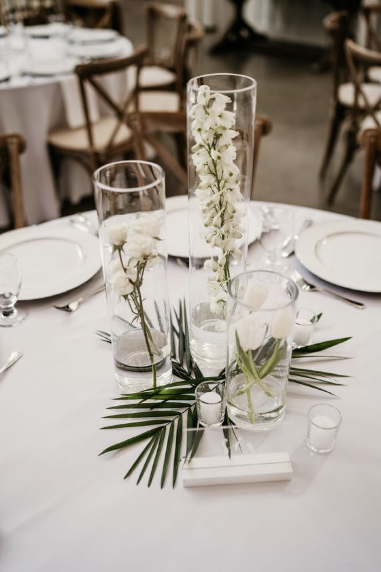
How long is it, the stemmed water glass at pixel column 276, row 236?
0.16 metres.
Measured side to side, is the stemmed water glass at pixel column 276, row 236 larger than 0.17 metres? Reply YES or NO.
NO.
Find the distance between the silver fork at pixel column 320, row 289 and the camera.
2.09 metres.
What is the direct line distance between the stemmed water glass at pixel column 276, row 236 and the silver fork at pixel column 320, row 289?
0.20 metres.
